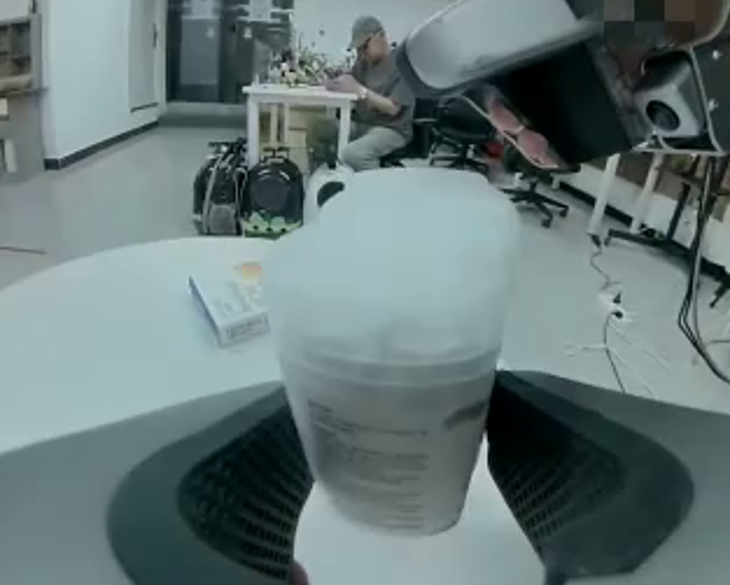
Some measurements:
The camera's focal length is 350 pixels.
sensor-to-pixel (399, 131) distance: 193 centimetres
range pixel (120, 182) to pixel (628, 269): 353 centimetres
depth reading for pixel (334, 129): 205 centimetres
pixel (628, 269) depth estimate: 184 centimetres
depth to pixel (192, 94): 415 centimetres
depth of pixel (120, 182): 228 centimetres
